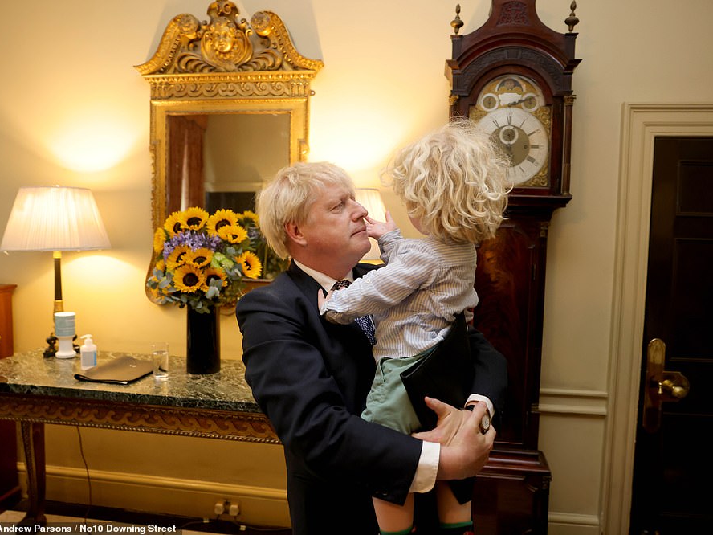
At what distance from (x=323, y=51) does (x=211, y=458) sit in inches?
84.9

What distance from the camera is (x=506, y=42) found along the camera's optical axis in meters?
1.95

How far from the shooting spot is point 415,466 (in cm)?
100

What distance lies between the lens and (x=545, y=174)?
6.57 feet

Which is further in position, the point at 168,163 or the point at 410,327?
the point at 168,163

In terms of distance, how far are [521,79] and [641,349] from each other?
4.40 ft

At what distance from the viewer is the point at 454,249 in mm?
1180

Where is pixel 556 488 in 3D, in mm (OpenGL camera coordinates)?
(960, -1056, -2395)

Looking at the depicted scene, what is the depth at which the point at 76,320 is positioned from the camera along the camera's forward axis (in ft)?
9.15

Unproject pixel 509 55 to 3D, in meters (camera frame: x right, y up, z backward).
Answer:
(0.60, 0.83, -1.96)

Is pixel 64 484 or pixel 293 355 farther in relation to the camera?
pixel 64 484

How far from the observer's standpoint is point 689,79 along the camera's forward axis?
216cm

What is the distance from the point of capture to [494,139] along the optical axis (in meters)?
2.00

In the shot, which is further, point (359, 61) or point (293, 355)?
point (359, 61)

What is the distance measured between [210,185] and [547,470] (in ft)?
6.63

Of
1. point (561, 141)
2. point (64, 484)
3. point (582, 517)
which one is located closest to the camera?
point (561, 141)

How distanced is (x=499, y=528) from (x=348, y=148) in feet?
5.92

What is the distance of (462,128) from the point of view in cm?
129

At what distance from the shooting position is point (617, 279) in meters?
2.28

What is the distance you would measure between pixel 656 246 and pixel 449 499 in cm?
171

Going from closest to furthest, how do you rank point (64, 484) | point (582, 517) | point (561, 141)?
point (561, 141) → point (582, 517) → point (64, 484)

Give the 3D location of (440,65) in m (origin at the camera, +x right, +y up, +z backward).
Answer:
(0.39, 0.94, -2.34)

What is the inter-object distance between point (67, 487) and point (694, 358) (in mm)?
3315
